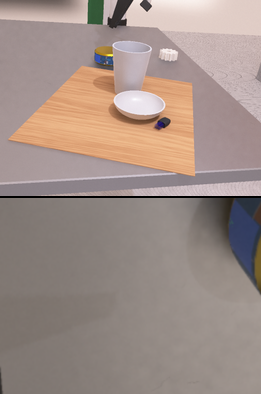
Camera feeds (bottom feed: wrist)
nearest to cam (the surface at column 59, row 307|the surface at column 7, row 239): surface at column 7, row 239
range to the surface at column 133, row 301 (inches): 7.6
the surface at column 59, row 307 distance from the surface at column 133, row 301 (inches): 1.4
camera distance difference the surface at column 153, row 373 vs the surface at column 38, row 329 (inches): 1.5
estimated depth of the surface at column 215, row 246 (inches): 7.2
